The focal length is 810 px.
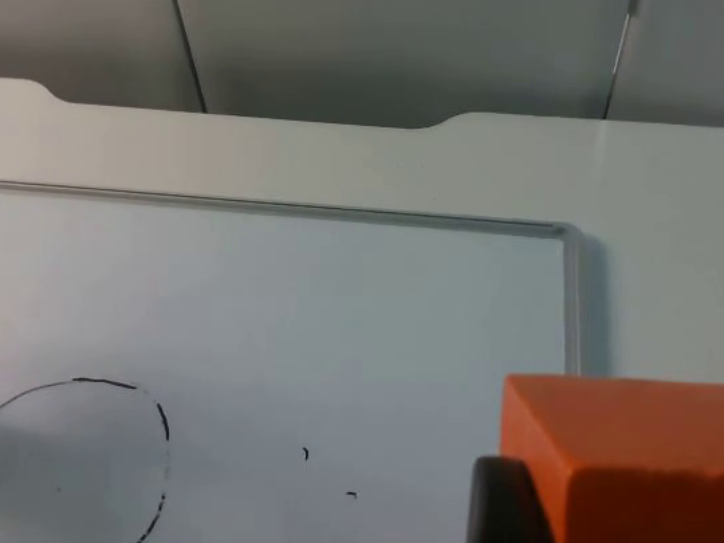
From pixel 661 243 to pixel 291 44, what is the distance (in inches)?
14.62

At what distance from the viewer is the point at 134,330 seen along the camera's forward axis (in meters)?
0.593

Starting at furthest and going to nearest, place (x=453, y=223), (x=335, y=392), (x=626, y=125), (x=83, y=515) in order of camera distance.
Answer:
(x=626, y=125) → (x=453, y=223) → (x=335, y=392) → (x=83, y=515)

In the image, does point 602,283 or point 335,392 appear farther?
point 602,283

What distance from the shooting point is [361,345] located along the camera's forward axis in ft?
1.892

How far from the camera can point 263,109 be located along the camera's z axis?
82.6 centimetres

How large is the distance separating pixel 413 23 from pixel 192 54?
21.8cm

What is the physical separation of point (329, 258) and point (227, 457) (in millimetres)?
178

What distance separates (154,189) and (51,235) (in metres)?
0.089

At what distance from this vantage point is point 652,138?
70.5 cm

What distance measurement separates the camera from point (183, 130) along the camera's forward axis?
2.430ft

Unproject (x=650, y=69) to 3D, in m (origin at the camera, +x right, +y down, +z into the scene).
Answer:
(0.248, -0.174, 0.708)

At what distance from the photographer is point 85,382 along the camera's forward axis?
567 mm

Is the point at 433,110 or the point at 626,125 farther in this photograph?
the point at 433,110

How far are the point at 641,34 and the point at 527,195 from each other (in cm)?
16.5

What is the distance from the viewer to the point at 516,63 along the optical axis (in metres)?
0.731

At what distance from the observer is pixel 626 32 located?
686 millimetres

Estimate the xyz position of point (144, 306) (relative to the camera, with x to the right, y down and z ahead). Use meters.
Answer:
(-0.160, 0.026, 0.607)

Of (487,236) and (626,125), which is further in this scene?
(626,125)

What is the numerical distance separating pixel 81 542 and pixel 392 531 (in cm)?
18.8

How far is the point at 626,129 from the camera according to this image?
0.714 meters

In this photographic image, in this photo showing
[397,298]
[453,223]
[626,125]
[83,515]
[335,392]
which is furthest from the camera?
[626,125]

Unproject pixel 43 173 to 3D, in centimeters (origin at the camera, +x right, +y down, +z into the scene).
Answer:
(-27.2, -8.4, 71.6)
